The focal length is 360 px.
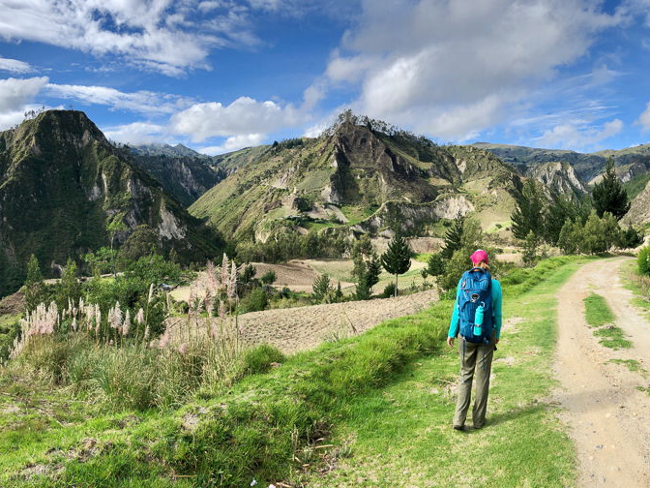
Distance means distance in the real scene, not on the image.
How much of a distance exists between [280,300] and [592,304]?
31510mm

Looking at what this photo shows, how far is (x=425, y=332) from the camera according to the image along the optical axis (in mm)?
8551

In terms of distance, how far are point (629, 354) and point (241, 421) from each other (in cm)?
708

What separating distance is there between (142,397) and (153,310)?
5414 millimetres

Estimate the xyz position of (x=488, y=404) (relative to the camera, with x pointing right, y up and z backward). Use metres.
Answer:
(2.41, -2.36, -5.30)

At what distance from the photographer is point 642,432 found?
4111 mm

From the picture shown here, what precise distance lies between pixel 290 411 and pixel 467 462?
2163 mm

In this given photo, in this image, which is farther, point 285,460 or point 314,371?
point 314,371

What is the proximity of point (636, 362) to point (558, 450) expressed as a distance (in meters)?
3.70

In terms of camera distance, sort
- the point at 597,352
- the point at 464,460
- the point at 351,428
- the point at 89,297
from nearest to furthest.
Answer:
the point at 464,460 < the point at 351,428 < the point at 597,352 < the point at 89,297

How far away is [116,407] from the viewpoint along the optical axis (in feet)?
17.1

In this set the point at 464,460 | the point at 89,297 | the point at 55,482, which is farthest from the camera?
the point at 89,297

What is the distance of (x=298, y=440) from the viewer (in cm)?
454

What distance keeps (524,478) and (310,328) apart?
12.7 m

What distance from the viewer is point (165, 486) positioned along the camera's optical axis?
3.42 m

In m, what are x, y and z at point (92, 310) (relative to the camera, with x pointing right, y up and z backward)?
(-4.79, -1.38, -7.59)

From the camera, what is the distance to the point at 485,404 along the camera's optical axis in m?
4.60

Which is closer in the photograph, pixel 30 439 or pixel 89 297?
pixel 30 439

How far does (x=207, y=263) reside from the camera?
6426 mm

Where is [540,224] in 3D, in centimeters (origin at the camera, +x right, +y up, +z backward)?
(3121, 279, -5220)

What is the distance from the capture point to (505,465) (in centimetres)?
380

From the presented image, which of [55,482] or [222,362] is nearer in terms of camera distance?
[55,482]

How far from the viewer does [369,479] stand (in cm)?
391
